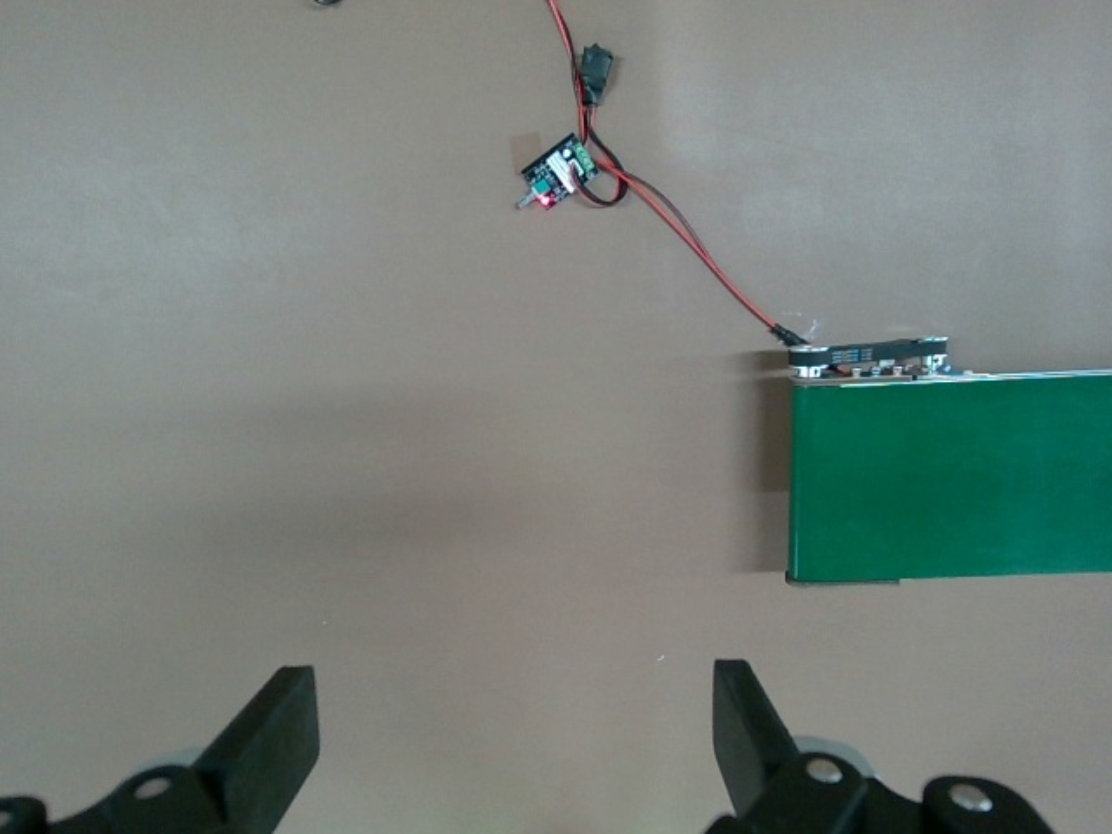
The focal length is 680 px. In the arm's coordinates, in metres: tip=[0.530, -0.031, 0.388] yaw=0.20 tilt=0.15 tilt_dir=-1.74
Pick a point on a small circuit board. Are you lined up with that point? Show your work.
Small circuit board: at (565, 171)
Where the gripper would land: (574, 391)
Gap right in the picture ≈ -0.004 m
Gap up in the picture ≈ 0.170 m
Picture right, in the arm's axes = (cos(yaw), sin(yaw)) = (cos(0.20), sin(0.20)) = (0.980, 0.199)
Picture up, in the arm's axes = (-sin(yaw), cos(yaw)) = (-0.199, 0.980)
Move = gap right × picture right + gap up × picture up = -0.004 × (0.980, 0.199) + 0.170 × (-0.199, 0.980) = (-0.038, 0.166) m
Goal = tip + move = (0.530, -0.031) + (-0.038, 0.166) = (0.492, 0.135) m
Length of the move = √((-0.038)² + 0.166²) = 0.170 m
Lined up (within 0.02 m)? 0.170 ≥ 0.02, so no
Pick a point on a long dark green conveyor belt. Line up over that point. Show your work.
Long dark green conveyor belt: at (956, 478)
Where the gripper would land: (574, 391)
Gap right in the picture ≈ 0.276 m
Gap up in the picture ≈ -0.054 m
Picture right, in the arm's axes = (cos(yaw), sin(yaw)) = (cos(0.20), sin(0.20)) = (0.980, 0.199)
Picture up, in the arm's axes = (-sin(yaw), cos(yaw)) = (-0.199, 0.980)
Move = gap right × picture right + gap up × picture up = 0.276 × (0.980, 0.199) + (-0.054) × (-0.199, 0.980) = (0.281, 0.002) m
Goal = tip + move = (0.530, -0.031) + (0.281, 0.002) = (0.811, -0.029) m
Length of the move = √(0.281² + 0.002²) = 0.281 m
Lined up already (within 0.02 m)? 0.281 ≥ 0.02, so no
